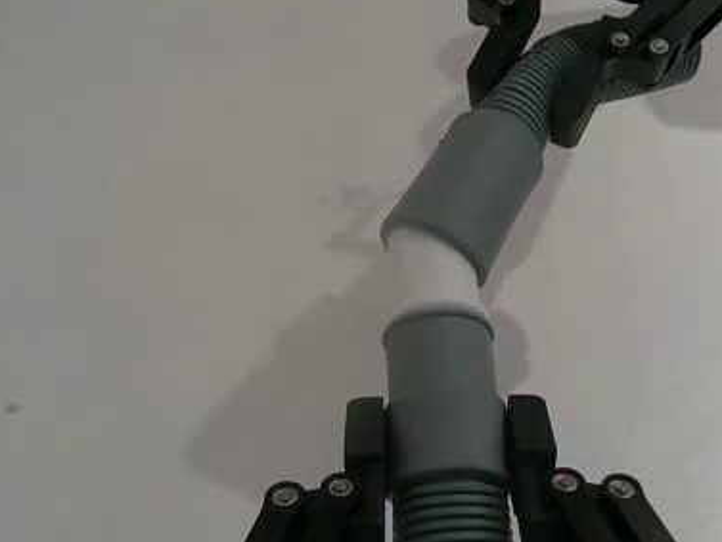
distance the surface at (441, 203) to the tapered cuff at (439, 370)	47mm
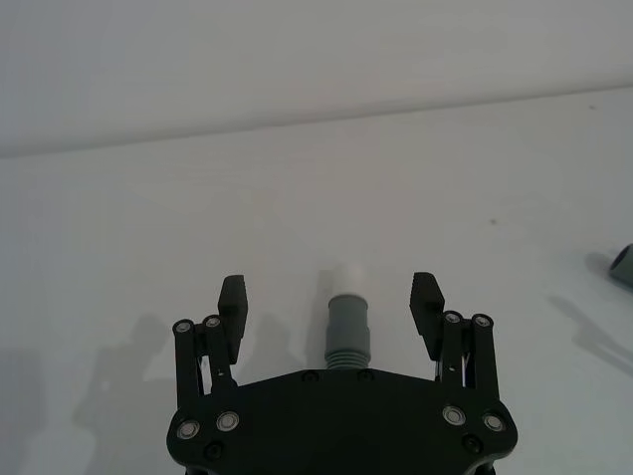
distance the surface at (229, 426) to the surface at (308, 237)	217mm
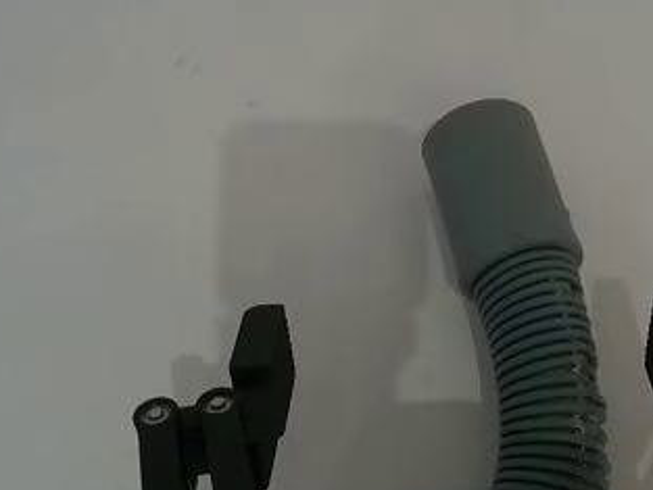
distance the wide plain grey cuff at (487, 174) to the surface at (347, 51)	67mm
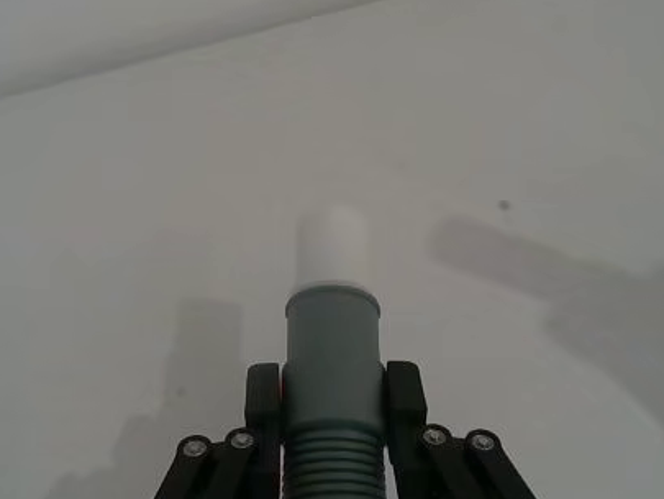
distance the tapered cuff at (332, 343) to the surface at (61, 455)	123mm
